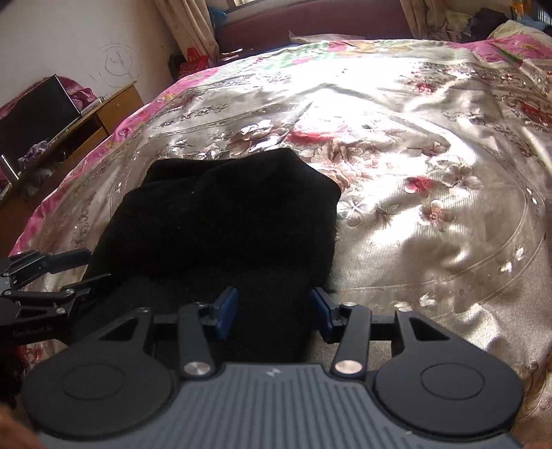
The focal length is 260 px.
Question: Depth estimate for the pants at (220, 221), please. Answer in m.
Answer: ~0.204 m

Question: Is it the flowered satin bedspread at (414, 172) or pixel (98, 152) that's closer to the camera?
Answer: The flowered satin bedspread at (414, 172)

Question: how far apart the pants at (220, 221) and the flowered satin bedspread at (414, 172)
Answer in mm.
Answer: ~218 mm

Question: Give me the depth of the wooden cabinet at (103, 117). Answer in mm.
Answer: ~1155 mm

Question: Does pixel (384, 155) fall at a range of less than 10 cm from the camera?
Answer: No

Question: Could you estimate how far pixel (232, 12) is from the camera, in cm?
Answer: ~163.3 cm

